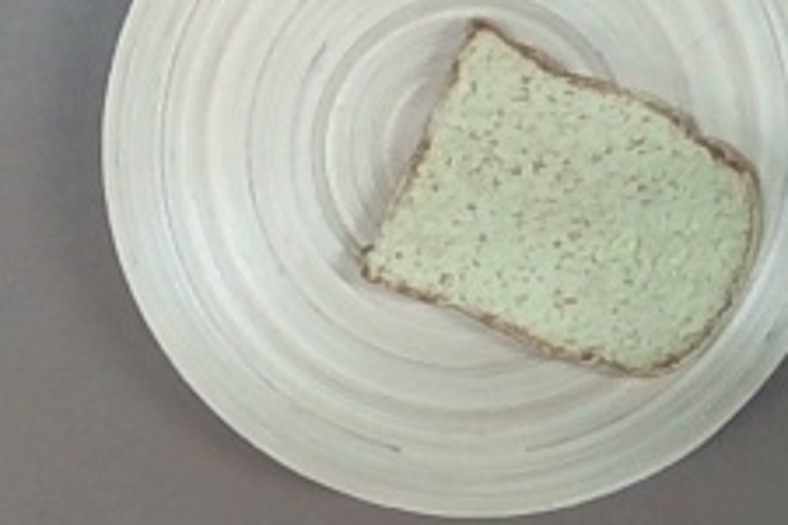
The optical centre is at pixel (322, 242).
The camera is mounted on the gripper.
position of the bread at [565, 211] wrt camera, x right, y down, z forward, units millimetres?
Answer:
(99, -13, 556)
